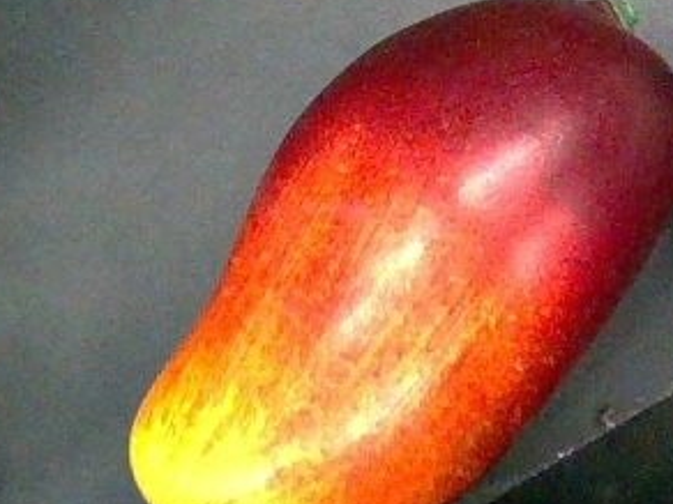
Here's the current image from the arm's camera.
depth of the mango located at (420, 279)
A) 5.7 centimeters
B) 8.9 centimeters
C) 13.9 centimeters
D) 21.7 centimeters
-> C) 13.9 centimeters
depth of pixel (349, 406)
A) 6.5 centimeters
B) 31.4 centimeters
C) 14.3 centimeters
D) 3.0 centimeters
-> C) 14.3 centimeters
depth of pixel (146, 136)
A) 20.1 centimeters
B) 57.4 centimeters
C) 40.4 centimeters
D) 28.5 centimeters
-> A) 20.1 centimeters
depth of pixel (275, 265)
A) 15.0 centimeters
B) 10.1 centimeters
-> A) 15.0 centimeters
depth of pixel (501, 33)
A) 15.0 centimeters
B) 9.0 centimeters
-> A) 15.0 centimeters
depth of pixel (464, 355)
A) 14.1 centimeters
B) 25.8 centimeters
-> A) 14.1 centimeters
